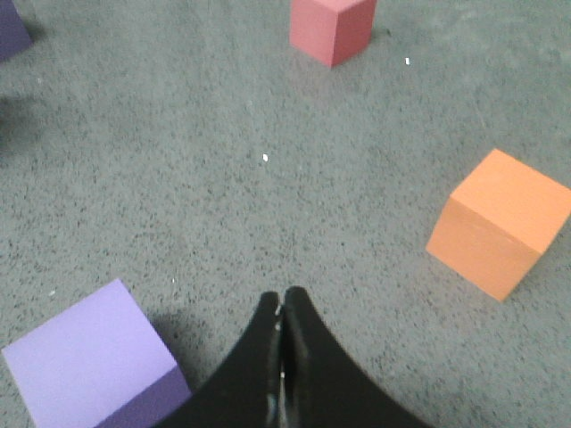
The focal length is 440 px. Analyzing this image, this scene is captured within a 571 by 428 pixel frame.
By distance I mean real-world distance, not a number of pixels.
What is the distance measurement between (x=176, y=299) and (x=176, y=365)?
8.7cm

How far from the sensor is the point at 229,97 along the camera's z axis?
1.392ft

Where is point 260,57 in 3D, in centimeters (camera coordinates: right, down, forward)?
(-2.3, -15.5, 46.7)

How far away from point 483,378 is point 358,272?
98mm

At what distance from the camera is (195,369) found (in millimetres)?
266

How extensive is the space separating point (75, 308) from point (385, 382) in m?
0.179

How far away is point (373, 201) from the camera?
1.147 ft

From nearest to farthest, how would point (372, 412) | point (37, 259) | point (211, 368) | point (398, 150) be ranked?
point (372, 412), point (211, 368), point (37, 259), point (398, 150)

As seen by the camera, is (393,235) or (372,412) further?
(393,235)

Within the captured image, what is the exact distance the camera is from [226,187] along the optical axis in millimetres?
354

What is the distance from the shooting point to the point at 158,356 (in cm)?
21.2

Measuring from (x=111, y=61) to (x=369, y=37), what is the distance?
0.272 meters

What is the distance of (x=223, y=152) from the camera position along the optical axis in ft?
1.244

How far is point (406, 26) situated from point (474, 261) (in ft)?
1.074

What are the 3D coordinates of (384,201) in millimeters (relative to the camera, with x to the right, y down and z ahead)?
(81, -1, 349)

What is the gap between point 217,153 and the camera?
1.238 feet

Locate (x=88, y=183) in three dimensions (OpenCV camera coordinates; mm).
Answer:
(-155, -16, 354)

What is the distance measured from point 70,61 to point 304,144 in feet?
0.859

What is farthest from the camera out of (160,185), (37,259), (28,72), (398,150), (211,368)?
(28,72)

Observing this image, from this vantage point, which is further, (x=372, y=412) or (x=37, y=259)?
(x=37, y=259)

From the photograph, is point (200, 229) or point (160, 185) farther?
point (160, 185)

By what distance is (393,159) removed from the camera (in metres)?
0.379

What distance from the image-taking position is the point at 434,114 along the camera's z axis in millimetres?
416
